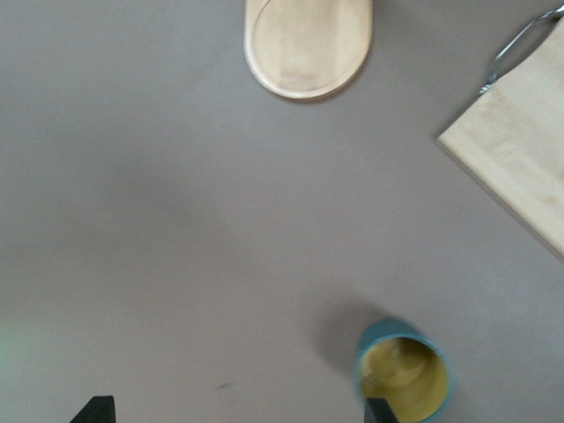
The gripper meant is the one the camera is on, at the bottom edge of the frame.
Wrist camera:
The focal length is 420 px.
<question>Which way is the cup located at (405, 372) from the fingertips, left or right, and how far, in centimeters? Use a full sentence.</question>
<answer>I need to move sideways to line up with the cup located at (405, 372), and the move is 15.8 cm right.</answer>
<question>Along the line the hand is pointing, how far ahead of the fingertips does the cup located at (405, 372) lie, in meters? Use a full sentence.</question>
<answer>Looking down the gripper's axis, the fingertips are behind the cup located at (405, 372) by 0.280 m.</answer>
